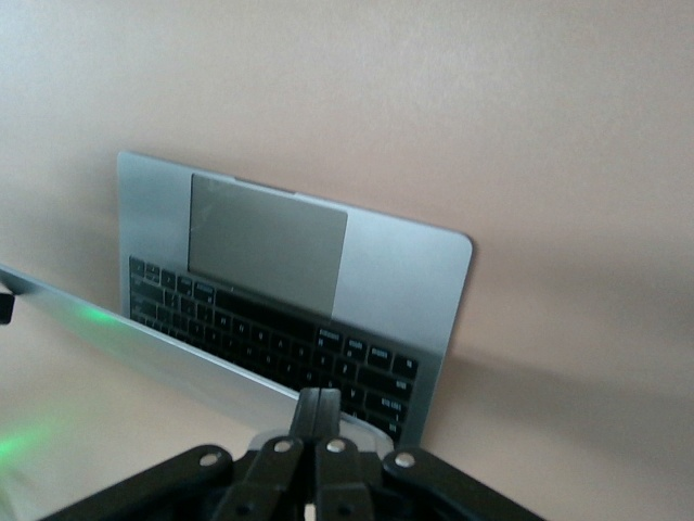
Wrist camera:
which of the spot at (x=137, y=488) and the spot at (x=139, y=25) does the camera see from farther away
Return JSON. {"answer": "spot at (x=139, y=25)"}
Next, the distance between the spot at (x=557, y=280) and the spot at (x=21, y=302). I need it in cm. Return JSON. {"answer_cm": 54.5}
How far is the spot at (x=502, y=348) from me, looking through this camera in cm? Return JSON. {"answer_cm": 27.0}
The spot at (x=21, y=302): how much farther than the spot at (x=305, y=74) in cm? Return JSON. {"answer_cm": 19.2}
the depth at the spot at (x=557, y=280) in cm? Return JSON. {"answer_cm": 24.7}
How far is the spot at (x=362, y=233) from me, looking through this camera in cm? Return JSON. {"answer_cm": 28.0}
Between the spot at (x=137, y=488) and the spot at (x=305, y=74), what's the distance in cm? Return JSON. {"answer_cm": 25.5}
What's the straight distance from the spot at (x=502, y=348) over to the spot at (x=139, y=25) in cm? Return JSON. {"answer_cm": 35.8}
